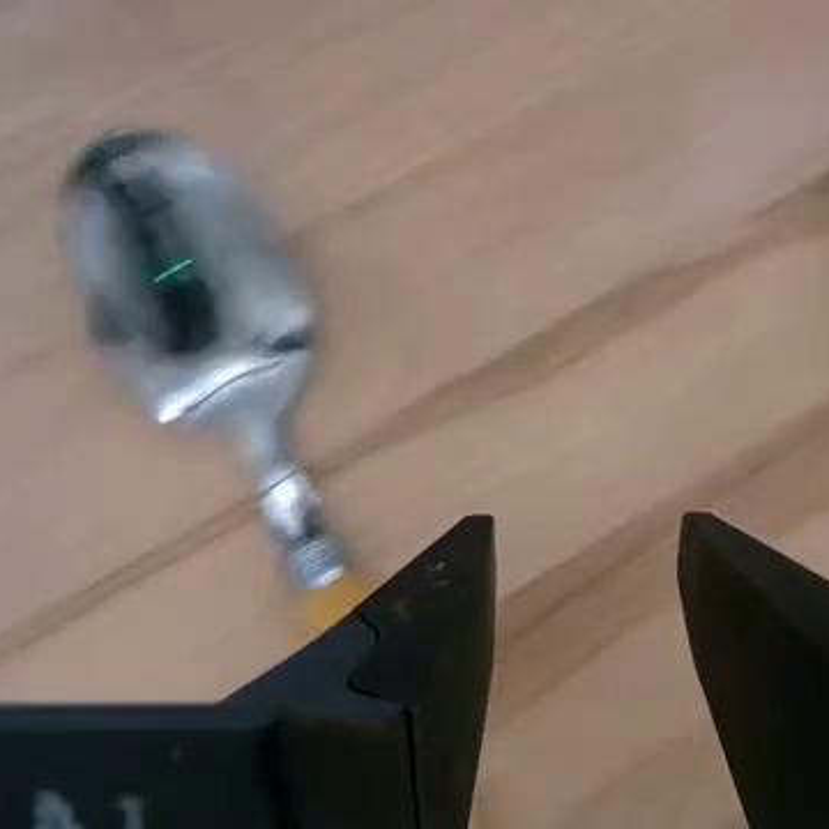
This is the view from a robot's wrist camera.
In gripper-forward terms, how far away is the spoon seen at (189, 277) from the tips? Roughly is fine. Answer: Looks like 6 cm.
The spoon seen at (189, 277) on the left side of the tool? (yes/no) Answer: Yes.
